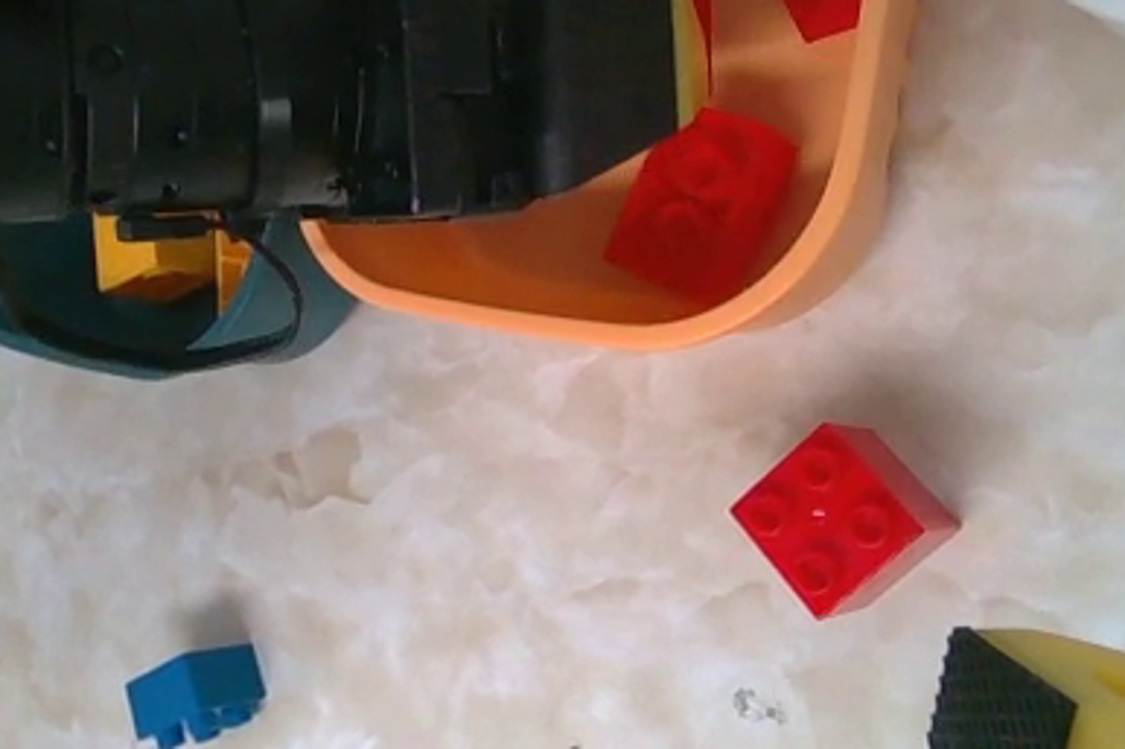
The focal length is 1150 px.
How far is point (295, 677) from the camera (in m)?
0.383
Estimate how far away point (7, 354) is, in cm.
50.9
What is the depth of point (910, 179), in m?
0.295
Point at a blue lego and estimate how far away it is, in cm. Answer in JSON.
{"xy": [211, 692], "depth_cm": 37.5}
